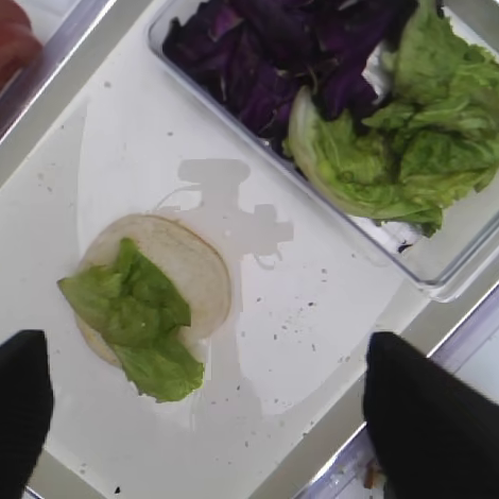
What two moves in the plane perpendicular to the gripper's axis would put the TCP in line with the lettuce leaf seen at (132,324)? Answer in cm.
4.0 centimetres to the left; 7.7 centimetres down.
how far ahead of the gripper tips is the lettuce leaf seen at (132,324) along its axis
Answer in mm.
143 millimetres.
